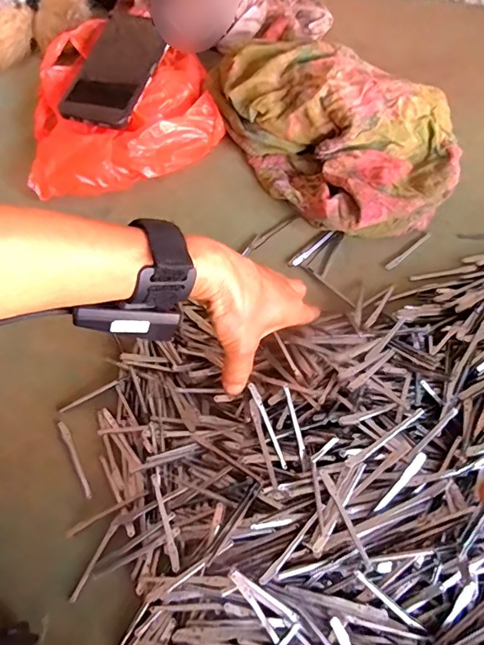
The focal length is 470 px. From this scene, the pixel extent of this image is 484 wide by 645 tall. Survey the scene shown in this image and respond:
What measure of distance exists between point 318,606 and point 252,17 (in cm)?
63.3

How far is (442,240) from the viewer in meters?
0.484

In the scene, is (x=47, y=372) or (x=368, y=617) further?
(x=47, y=372)

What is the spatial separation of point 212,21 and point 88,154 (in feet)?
1.086

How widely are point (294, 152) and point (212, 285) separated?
29.1cm

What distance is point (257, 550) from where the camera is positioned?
0.329m

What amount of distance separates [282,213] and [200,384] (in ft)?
0.700

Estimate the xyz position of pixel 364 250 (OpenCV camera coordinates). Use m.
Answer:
(0.125, -0.073, 0.478)

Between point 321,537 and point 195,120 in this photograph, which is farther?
point 195,120

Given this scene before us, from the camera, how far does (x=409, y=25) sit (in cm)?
66.9

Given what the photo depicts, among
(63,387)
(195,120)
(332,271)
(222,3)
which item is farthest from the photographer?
(222,3)

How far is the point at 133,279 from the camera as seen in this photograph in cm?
26.4

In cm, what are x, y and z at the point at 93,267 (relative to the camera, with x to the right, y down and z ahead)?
(-7.8, -2.9, 24.5)

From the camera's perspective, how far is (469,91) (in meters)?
0.591

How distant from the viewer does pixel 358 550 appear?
1.021ft

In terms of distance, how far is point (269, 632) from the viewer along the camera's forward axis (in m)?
0.314

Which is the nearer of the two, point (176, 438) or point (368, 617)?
point (368, 617)

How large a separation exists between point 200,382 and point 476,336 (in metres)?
0.231

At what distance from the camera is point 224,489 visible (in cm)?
34.9

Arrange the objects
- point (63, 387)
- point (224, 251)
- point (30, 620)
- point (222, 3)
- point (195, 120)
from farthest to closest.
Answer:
point (222, 3) > point (195, 120) > point (63, 387) > point (30, 620) > point (224, 251)

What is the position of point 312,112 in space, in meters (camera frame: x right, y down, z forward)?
(0.071, -0.212, 0.474)

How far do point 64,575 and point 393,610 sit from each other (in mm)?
230

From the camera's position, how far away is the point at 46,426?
392 millimetres
